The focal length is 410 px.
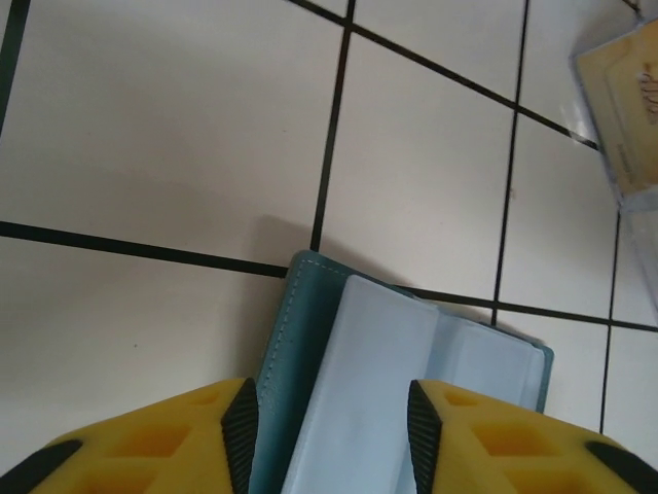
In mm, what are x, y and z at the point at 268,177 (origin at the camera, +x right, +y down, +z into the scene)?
(-21, -25, 143)

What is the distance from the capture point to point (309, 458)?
13.4cm

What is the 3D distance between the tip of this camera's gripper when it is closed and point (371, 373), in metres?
0.054

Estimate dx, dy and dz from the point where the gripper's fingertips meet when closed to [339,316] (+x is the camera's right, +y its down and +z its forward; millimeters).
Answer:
(3, -12, 42)

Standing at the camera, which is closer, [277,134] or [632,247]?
[277,134]

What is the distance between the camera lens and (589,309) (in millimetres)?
230

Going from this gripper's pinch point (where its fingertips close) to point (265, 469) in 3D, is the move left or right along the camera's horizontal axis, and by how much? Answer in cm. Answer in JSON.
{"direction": "left", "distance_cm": 2.1}

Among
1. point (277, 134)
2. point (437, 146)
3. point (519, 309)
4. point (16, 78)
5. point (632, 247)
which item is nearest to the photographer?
point (16, 78)

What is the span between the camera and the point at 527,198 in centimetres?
20.7

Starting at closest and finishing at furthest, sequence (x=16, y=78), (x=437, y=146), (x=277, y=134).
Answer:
(x=16, y=78) → (x=277, y=134) → (x=437, y=146)

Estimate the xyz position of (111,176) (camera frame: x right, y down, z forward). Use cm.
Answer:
(-6.4, -2.2, 12.1)

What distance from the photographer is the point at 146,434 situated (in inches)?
2.77

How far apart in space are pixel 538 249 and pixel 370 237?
104 mm

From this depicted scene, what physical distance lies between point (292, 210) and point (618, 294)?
0.216 m

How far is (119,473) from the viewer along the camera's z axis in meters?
0.058

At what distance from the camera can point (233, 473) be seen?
0.076m

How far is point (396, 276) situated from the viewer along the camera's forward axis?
168 mm

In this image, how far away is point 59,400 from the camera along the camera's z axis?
0.114 m

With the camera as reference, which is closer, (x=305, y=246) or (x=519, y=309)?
(x=305, y=246)

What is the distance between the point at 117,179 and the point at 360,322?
8.9 centimetres

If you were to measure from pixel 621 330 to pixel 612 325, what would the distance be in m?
0.011

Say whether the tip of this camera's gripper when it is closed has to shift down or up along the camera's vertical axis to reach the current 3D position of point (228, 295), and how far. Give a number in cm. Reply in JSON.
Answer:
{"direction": "up", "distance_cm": 1.9}

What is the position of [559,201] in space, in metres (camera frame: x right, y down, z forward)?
(0.126, -0.026, 0.219)

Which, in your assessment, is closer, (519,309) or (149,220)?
(149,220)

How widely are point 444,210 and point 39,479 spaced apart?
0.163 m

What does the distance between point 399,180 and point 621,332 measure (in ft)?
0.608

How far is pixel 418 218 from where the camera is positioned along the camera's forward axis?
0.174 metres
